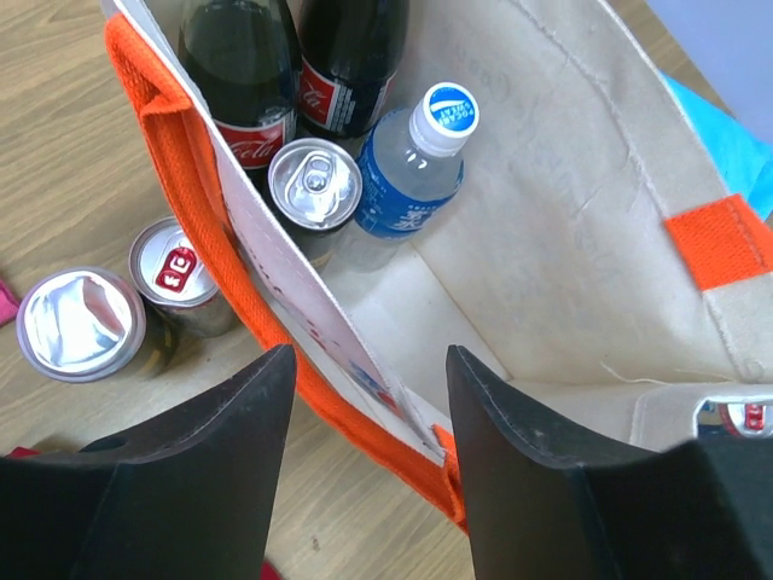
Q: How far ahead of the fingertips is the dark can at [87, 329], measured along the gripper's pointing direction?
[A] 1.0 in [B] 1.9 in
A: B
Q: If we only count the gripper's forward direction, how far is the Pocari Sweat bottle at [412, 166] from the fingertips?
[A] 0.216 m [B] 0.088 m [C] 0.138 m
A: C
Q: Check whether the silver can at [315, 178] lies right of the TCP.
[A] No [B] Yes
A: A
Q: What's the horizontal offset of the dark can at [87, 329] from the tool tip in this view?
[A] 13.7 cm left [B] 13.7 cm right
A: A
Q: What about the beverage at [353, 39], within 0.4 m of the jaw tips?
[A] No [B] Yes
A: B
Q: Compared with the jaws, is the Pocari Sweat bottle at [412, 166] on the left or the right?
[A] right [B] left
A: A
